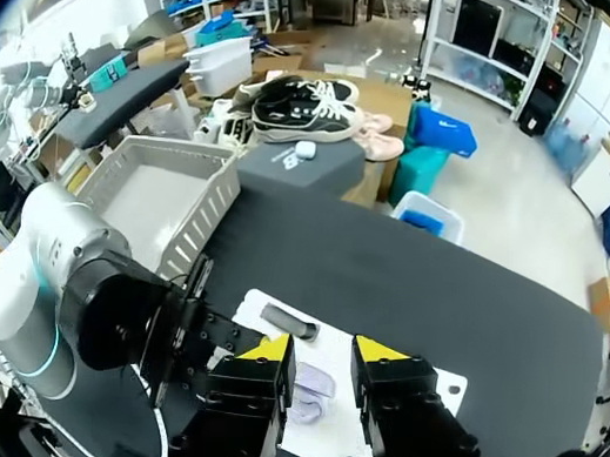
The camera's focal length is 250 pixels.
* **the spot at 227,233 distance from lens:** 360 mm
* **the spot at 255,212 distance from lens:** 376 mm
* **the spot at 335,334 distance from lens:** 262 mm
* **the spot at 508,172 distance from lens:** 1434 mm
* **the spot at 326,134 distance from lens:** 609 mm
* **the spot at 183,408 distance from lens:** 225 mm
